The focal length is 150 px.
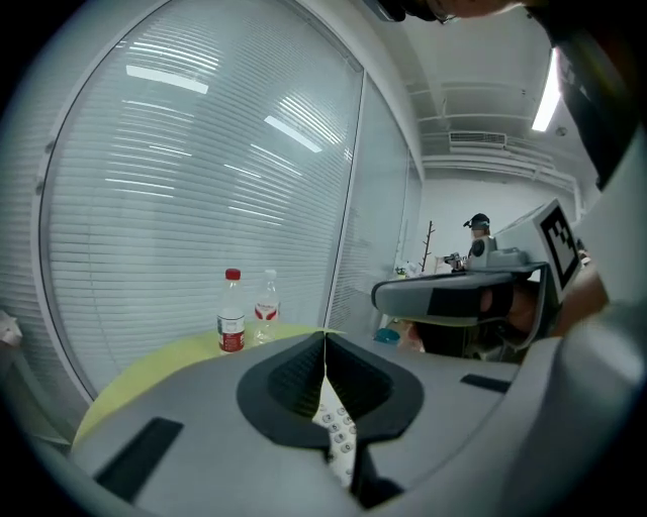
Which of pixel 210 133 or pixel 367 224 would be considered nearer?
pixel 210 133

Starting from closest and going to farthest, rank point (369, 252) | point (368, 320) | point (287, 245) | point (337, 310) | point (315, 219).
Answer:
point (287, 245) < point (315, 219) < point (337, 310) < point (369, 252) < point (368, 320)

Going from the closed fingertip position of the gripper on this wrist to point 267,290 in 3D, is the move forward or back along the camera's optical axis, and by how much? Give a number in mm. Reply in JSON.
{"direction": "forward", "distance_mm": 251}

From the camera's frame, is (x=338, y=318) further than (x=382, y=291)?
Yes

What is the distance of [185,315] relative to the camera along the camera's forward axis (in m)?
0.36

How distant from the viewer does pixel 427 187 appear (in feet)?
7.56

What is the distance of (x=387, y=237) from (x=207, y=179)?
137.5cm

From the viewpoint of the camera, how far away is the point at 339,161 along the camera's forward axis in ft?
2.37

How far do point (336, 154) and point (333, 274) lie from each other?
24.89 inches

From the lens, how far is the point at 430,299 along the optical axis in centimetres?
8.9

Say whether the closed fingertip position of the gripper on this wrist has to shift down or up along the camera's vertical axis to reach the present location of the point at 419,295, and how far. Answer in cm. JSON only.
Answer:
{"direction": "up", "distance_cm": 2.8}

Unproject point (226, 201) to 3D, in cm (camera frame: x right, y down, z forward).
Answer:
(-29.2, -17.4, 40.7)

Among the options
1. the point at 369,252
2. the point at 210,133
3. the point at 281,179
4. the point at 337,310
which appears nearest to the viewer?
the point at 210,133

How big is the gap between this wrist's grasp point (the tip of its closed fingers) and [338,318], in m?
0.94

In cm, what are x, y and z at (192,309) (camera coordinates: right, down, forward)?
(-40.3, 16.0, 37.7)

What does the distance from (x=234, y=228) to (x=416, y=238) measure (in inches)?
108.98

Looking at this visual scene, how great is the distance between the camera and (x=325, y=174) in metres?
0.68

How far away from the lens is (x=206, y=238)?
38.6 centimetres

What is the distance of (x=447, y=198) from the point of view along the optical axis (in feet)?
6.92

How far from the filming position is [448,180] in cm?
208.1

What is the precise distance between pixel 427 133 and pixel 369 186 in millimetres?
2427

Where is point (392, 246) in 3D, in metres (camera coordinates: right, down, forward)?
(0.737, -0.119, 1.518)

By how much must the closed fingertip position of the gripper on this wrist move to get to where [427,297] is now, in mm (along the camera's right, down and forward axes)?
(63, -27, -20)

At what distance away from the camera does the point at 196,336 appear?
1.120 feet

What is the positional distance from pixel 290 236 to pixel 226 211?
0.863ft

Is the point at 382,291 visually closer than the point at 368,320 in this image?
Yes

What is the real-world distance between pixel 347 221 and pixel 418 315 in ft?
2.50
